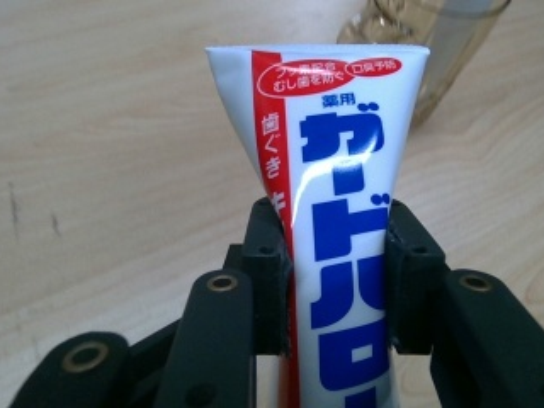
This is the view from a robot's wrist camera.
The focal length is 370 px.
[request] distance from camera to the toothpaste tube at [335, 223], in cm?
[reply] Roughly 8.4cm.
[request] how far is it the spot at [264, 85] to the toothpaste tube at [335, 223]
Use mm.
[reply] 35mm
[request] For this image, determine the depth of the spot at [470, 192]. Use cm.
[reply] Close to 25.0cm.
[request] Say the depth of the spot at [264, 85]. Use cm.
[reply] Somewhere near 8.1cm.
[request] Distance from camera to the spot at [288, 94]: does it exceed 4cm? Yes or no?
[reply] Yes
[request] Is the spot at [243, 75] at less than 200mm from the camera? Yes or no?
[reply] Yes
